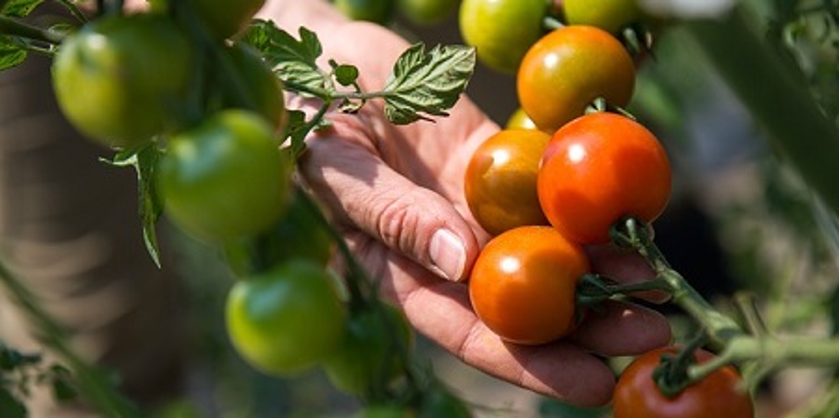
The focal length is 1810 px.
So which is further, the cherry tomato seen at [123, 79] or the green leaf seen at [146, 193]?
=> the green leaf
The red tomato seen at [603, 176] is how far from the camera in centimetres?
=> roughly 63.5 cm
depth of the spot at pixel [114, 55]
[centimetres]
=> roughly 45.4 cm
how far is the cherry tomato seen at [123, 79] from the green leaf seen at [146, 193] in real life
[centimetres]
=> roughly 12.7 cm
